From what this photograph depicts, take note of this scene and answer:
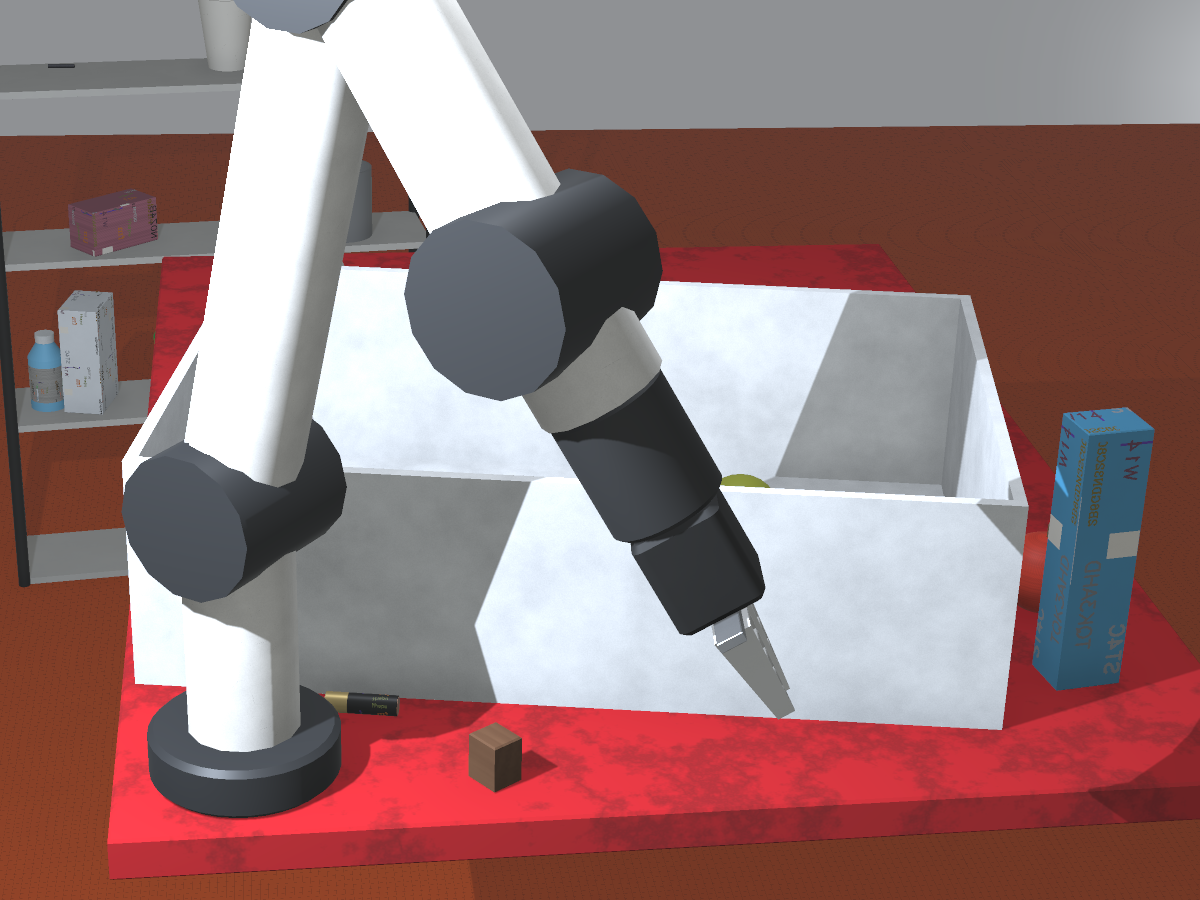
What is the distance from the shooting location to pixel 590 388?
45.86 inches

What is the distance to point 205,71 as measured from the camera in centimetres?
352.0

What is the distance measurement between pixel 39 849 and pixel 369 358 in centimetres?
139.2

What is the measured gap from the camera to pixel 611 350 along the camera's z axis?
45.86 inches

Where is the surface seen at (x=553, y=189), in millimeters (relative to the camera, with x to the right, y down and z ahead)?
(-24, -134, 1172)

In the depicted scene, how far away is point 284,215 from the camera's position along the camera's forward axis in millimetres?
1276

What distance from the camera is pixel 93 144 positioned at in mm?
5927

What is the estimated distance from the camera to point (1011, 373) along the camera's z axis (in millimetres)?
4674

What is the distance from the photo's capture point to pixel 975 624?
153.5 centimetres

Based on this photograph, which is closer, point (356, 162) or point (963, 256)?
point (356, 162)

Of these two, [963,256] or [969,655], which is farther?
[963,256]

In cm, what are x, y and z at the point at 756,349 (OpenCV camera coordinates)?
(12.9, -8.3, 188.2)

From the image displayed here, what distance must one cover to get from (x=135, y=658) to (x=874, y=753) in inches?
20.12

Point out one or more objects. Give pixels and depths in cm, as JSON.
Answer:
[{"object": "block", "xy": [495, 757], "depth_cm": 146.4}]

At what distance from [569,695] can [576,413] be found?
0.444m

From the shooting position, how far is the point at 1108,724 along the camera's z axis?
157.8 cm

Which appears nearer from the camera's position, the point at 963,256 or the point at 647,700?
the point at 647,700

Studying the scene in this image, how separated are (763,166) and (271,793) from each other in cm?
464.1
